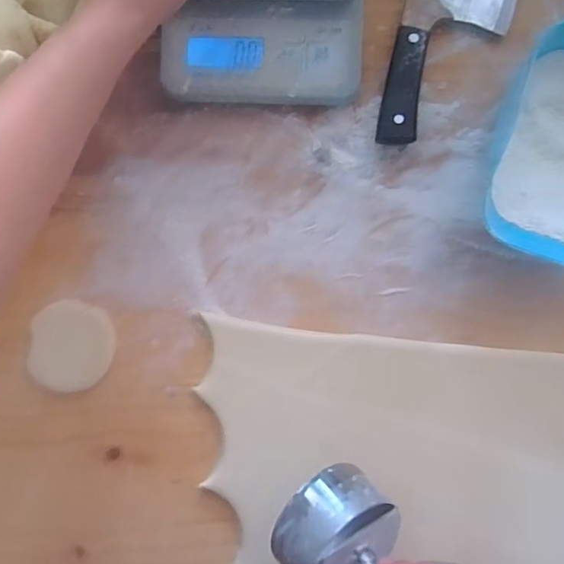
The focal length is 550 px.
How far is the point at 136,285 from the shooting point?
1.469 feet

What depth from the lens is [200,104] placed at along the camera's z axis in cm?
44.5

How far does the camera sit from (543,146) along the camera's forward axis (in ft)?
1.35

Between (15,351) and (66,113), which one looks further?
(15,351)

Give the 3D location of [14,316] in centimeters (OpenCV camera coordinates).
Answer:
(-21.5, 2.7, 44.5)

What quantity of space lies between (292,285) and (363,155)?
12.0 cm

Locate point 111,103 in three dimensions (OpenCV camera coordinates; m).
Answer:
(-0.145, -0.153, 0.459)

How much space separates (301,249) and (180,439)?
17.7 centimetres

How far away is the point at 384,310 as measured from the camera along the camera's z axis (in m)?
0.44

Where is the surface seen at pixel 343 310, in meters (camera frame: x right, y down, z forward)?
(0.049, 0.022, 0.444)

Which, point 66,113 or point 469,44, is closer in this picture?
point 66,113

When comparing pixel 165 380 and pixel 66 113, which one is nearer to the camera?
pixel 66 113

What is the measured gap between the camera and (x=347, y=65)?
1.389 ft

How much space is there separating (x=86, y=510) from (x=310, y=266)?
0.26 meters

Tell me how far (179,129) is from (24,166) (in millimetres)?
180

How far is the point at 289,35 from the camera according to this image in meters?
0.42

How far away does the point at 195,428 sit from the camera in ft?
1.44

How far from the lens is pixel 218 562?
17.24 inches

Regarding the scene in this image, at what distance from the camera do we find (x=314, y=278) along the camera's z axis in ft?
1.46

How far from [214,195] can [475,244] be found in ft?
0.70

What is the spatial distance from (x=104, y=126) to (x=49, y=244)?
109mm
